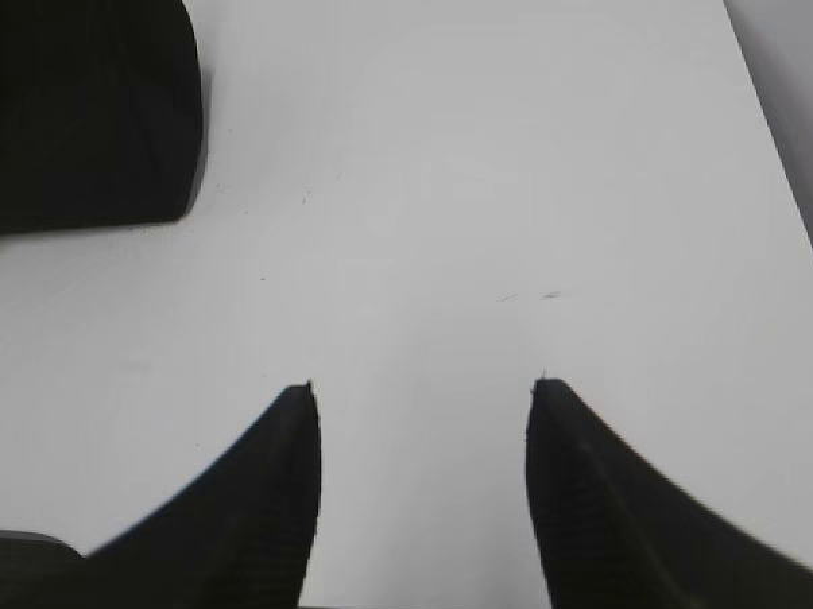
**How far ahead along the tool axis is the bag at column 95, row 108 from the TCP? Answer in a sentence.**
Measured along the approach axis, the fingertips are short of the bag at column 95, row 108 by 25.2 cm.

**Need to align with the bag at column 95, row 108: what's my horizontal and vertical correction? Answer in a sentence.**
To center the bag at column 95, row 108 on the tool axis, the gripper moves 16.4 cm to the left and 2.1 cm up.

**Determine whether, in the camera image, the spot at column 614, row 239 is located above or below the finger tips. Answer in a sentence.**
The spot at column 614, row 239 appears above the finger tips in the camera image.

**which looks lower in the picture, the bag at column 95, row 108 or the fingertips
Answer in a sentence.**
In the picture, the fingertips appear lower than the bag at column 95, row 108.

